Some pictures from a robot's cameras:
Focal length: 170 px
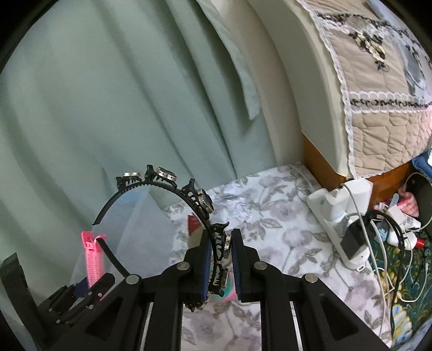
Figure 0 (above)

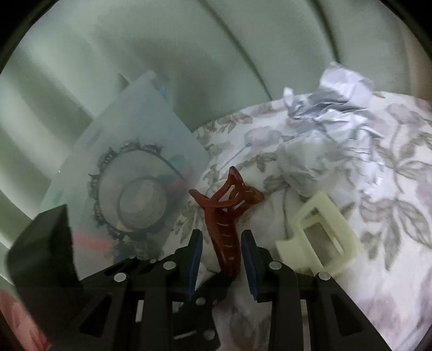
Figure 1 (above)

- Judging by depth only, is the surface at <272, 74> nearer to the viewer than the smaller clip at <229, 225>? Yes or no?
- No.
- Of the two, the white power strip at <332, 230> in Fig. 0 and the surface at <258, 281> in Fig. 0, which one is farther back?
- That would be the white power strip at <332, 230> in Fig. 0.
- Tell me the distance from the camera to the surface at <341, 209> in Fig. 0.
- The surface at <341, 209> in Fig. 0 sits about 228 millimetres away.
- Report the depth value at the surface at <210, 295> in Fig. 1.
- Roughly 100 millimetres.
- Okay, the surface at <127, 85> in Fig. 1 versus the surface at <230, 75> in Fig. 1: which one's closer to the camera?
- I'd say the surface at <230, 75> in Fig. 1.
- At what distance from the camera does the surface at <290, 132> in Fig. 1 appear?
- I'd say 183 millimetres.
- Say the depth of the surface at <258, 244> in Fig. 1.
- Around 131 millimetres.
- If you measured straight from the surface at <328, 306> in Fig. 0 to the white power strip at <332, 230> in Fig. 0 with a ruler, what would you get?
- 243 millimetres
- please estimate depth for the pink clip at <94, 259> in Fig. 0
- Roughly 160 millimetres from the viewpoint.
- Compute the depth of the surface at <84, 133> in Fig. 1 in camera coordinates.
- The surface at <84, 133> in Fig. 1 sits about 116 millimetres away.
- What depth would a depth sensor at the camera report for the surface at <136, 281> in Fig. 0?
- 64 millimetres or so.
